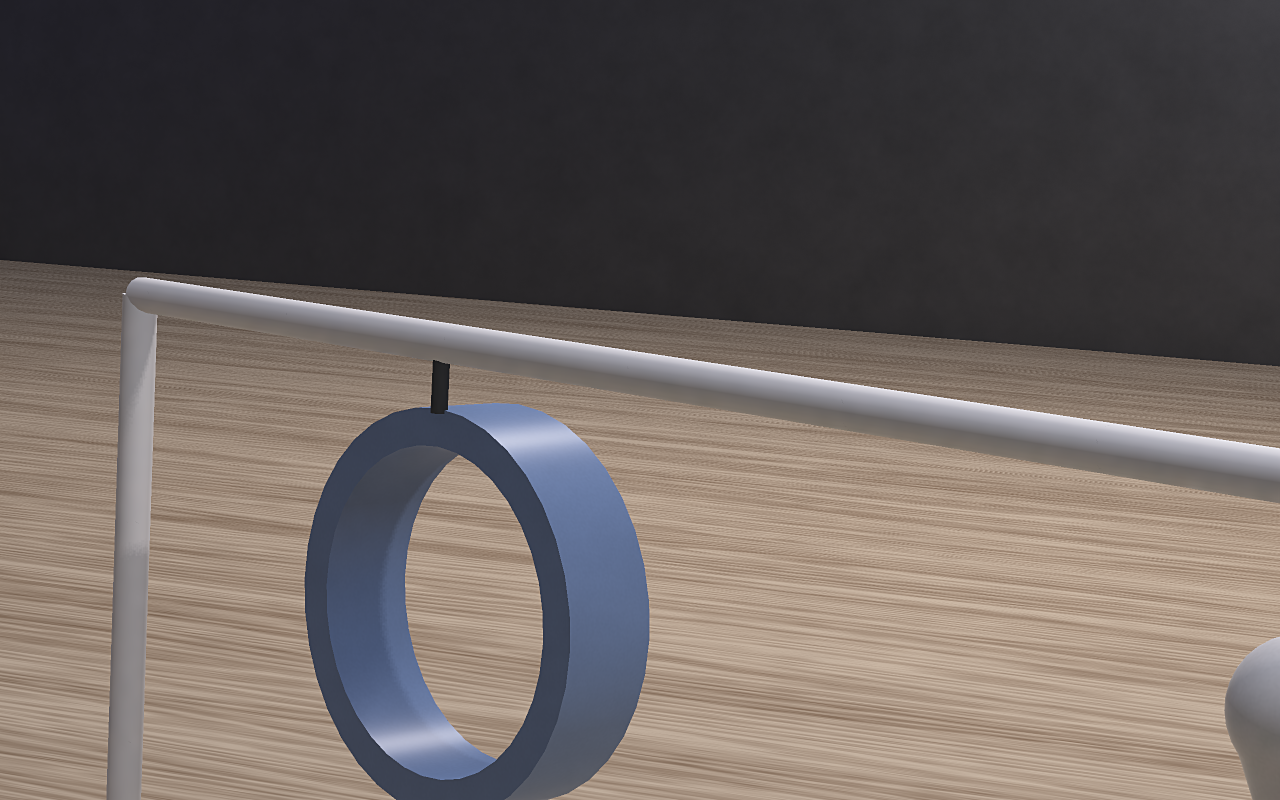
**farther from camera: pixel 465,722 or pixel 1058,436? Answer in a sentence.**
Comparing pixel 1058,436 and pixel 465,722, the more distant object is pixel 465,722.

**farther from camera: pixel 545,715 or pixel 397,269? Answer in a sentence.**
Comparing pixel 397,269 and pixel 545,715, the more distant object is pixel 397,269.

**farther from camera: pixel 978,725 or pixel 1226,413? Answer in a sentence.**
Comparing pixel 1226,413 and pixel 978,725, the more distant object is pixel 1226,413.

**I want to know how far pixel 277,288 is from the camera. Answer in a sentence.**
Looking through the camera, pixel 277,288 is about 11.9 ft away.

**Between pixel 397,269 and pixel 465,722, what's the distance? Answer in a sentence.**
distance from pixel 397,269 to pixel 465,722 is roughly 8.4 ft

